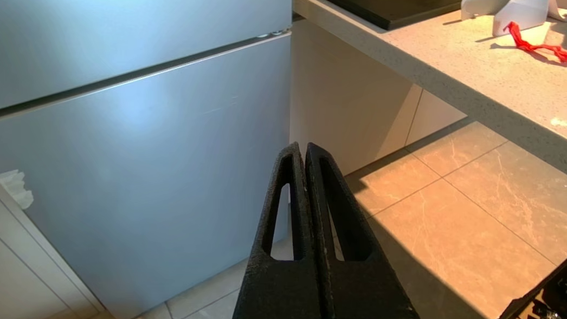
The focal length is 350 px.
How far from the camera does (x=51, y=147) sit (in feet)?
1.98

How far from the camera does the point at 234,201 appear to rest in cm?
97.0

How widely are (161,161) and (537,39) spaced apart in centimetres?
72.3

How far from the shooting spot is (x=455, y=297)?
1.12 m

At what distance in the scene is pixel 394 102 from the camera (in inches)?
48.25

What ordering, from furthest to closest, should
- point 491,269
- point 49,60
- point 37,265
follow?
point 491,269, point 37,265, point 49,60

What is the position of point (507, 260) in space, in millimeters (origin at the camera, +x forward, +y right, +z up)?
(1215, 767, -347)

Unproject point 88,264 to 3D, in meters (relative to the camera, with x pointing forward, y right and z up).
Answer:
(0.820, -0.470, -0.252)

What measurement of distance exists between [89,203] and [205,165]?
0.851 feet

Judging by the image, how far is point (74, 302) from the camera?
982 millimetres

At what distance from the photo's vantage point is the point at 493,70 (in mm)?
507

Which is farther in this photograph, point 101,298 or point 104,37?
point 101,298

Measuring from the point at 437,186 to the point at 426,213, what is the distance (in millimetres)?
158

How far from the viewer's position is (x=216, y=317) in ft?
3.52

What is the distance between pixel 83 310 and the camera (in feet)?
3.35

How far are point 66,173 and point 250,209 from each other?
1.663 ft

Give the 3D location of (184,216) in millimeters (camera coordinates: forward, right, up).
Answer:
(893, -257, -146)

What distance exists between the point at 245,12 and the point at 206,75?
13.8cm

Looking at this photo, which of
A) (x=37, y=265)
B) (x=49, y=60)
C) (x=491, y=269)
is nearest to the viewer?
(x=49, y=60)

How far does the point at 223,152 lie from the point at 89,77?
1.111ft

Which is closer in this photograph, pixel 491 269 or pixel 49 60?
pixel 49 60

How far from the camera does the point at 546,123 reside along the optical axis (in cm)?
41.5

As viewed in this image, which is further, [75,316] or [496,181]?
[496,181]
